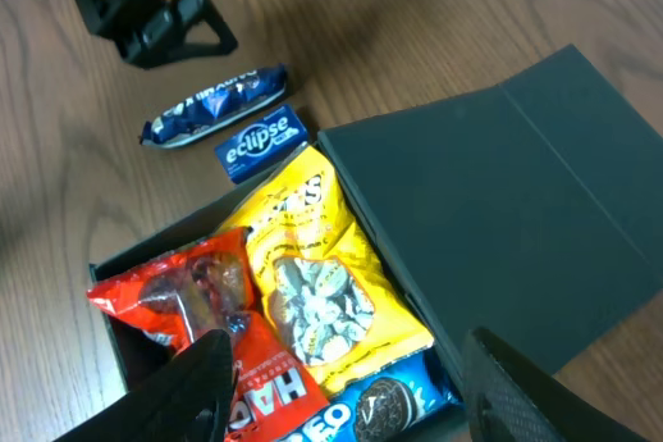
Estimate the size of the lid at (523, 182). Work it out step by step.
Real size ≈ 20.0 cm
Edge pixels: (463, 95), (618, 321)
Size in pixels = √((618 - 463)² + (321 - 95)²) = 274 px
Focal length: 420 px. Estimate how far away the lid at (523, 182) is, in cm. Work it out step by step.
Distance from the camera = focal length × real size / size in pixels = 420 × 20.0 / 274 = 30.7 cm
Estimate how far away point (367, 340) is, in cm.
25.6
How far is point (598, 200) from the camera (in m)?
0.323
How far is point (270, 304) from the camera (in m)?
0.292
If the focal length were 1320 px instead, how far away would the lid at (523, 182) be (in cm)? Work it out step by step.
Distance from the camera = focal length × real size / size in pixels = 1320 × 20.0 / 274 = 96.4 cm
